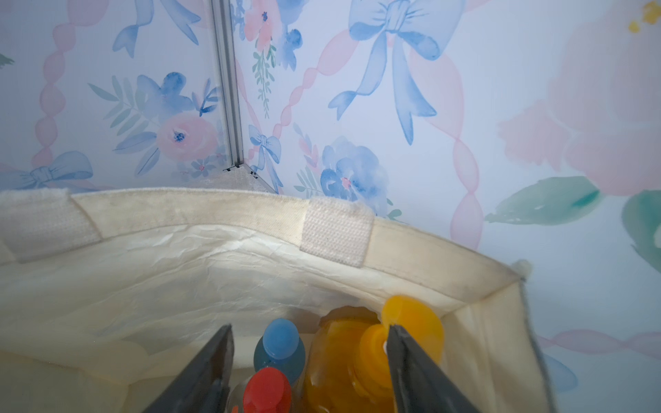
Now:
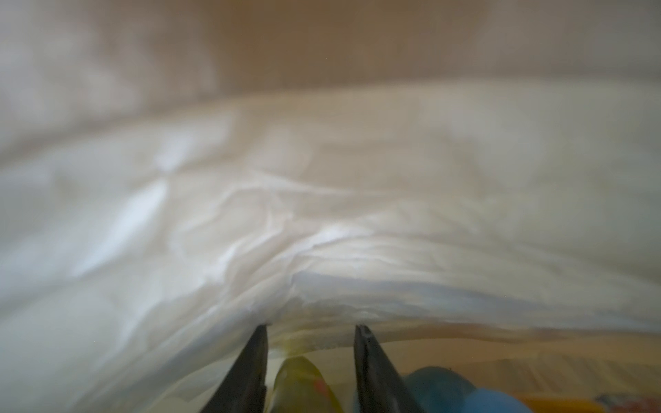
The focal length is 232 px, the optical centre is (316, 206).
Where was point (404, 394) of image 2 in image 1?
on the gripper
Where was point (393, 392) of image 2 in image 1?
on the gripper
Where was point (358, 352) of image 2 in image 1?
on the gripper
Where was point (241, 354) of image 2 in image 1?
on the gripper
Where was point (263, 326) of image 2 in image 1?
on the gripper
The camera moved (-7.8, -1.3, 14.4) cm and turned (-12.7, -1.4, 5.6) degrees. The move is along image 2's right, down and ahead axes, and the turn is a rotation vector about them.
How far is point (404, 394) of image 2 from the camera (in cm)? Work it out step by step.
In image 1: it moves with the camera, so can't triangulate
Depth: about 6.0 cm
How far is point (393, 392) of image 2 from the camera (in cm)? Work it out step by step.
In image 1: it moves with the camera, so can't triangulate
Depth: about 6.1 cm
